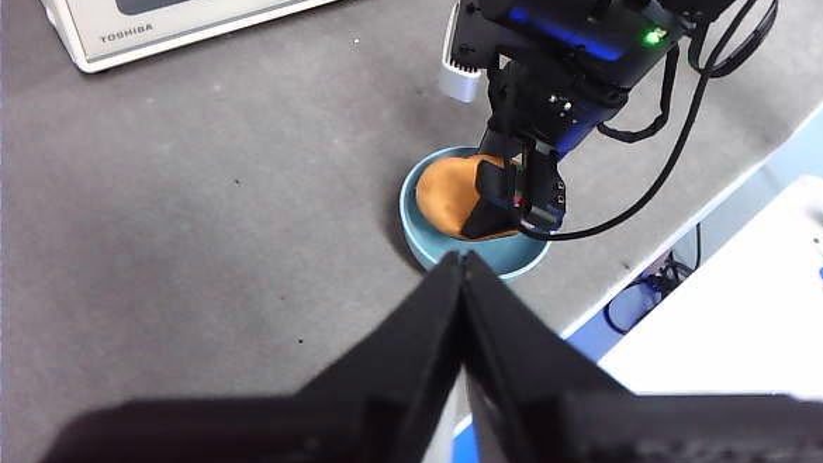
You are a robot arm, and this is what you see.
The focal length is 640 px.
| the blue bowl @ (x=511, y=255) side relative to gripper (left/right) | right |
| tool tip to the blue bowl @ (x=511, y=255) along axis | 0.328 metres |
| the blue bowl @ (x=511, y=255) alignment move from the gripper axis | 0.038 metres to the right / 0.184 metres down |
